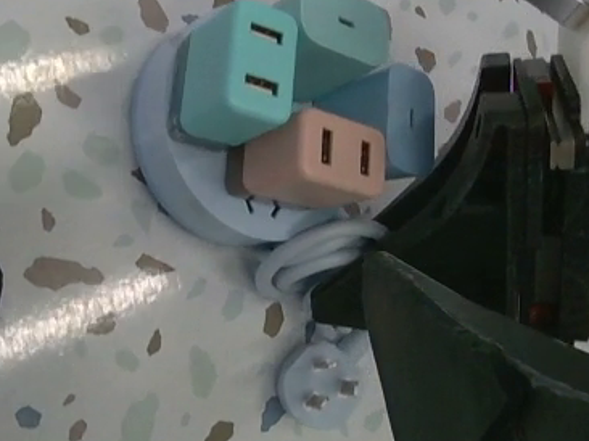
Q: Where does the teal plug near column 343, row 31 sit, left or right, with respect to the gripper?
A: Looks like right.
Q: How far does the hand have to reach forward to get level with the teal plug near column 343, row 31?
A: Roughly 10.5 cm.
